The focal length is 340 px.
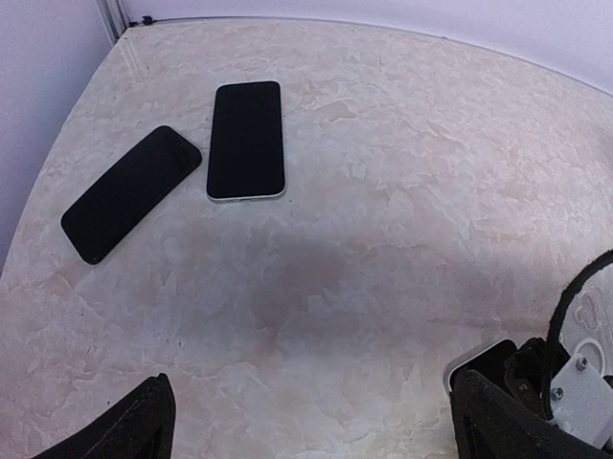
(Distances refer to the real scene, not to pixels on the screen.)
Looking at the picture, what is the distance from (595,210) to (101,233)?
536mm

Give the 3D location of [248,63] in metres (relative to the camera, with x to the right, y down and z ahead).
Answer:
(-0.071, -0.202, 0.372)

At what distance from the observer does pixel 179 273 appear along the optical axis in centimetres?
25.9

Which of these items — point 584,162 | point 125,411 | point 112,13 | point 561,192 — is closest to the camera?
point 125,411

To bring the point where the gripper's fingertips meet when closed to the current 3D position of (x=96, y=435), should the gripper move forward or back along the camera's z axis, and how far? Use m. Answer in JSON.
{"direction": "back", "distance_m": 0.037}

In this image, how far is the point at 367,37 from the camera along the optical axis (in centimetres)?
40.9

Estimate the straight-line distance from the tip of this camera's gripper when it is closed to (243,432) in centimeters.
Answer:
15.6

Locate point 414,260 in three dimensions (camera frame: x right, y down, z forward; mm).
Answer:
(89, 25, 272)

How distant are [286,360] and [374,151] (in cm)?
20.8

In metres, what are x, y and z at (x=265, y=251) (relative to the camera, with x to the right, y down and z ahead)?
(-0.033, 0.017, 0.270)

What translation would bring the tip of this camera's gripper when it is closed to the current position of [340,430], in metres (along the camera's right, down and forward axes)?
(0.022, 0.093, 0.119)

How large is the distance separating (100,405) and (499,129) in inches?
19.34

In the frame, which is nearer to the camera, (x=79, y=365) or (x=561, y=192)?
(x=79, y=365)

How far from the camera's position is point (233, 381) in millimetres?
226

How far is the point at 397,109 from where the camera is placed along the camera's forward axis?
0.347 meters

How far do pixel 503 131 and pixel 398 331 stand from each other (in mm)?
275

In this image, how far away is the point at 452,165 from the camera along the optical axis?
12.50 inches

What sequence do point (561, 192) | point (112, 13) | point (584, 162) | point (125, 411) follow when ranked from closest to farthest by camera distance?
point (125, 411) → point (561, 192) → point (584, 162) → point (112, 13)

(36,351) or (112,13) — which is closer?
(36,351)

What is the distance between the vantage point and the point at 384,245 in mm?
277

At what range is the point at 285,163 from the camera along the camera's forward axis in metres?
0.307

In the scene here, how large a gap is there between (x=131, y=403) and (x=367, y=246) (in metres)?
0.226

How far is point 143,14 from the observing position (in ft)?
1.444

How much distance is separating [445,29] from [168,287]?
1.732 ft

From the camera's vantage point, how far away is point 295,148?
31.6 centimetres

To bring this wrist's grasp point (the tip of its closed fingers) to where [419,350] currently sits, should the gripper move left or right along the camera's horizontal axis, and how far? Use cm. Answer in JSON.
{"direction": "right", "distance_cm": 8.4}
